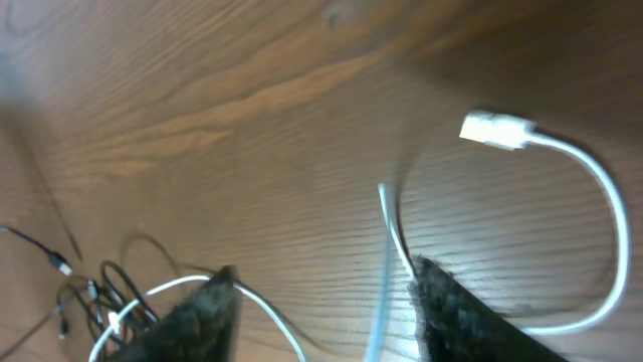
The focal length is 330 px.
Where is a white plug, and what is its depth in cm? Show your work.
Pixel: (503, 131)
Endpoints: (492, 145), (501, 114)
Span in pixels = √((501 − 492)² + (145 − 114)²) = 32 px
Physical span ≈ 1.5 cm
Depth = focal length × physical span ÷ span in pixels = 330 × 1.5 ÷ 32 = 15.5 cm
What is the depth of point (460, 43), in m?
0.163
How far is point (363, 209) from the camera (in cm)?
20.4
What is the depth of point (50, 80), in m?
0.394
